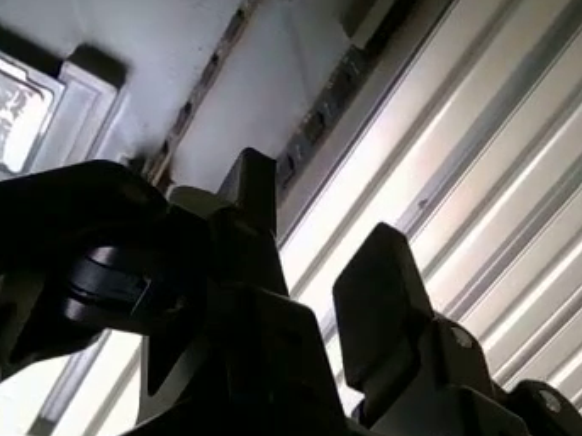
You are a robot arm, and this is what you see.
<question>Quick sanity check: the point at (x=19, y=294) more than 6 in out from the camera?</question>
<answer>no</answer>
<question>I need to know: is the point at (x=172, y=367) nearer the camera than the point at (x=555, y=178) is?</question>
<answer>yes</answer>
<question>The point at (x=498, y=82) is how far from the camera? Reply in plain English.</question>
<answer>The range from the camera to the point at (x=498, y=82) is 8.8 in.</answer>
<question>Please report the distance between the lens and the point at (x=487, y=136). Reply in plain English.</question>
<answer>The depth of the point at (x=487, y=136) is 9.2 in.</answer>
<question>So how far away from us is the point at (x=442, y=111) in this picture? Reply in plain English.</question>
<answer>The point at (x=442, y=111) appears at a camera distance of 9.0 in.</answer>
